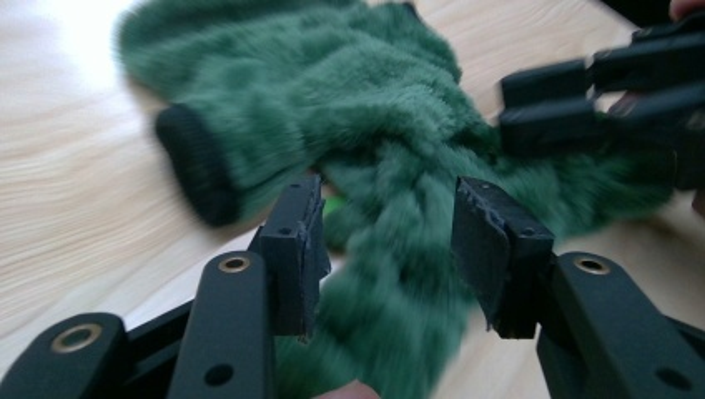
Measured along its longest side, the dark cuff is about 4.9 centimeters.
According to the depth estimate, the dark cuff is 13.2 centimeters from the camera.
